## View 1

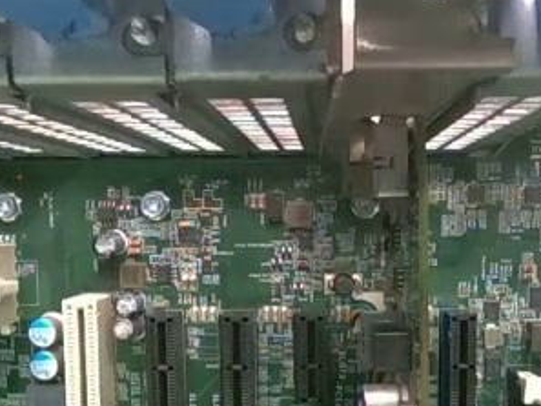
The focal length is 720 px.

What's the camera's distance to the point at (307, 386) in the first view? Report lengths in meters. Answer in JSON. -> {"result_m": 0.191}
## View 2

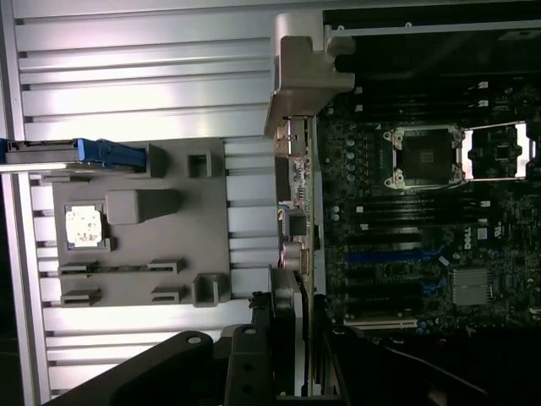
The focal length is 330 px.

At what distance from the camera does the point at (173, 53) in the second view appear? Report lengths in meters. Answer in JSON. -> {"result_m": 0.411}
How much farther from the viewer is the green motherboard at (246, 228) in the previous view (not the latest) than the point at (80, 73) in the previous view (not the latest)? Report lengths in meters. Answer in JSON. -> {"result_m": 0.107}
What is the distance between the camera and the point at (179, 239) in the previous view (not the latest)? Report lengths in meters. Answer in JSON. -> {"result_m": 0.204}
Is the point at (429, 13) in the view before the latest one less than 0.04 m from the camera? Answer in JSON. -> {"result": false}
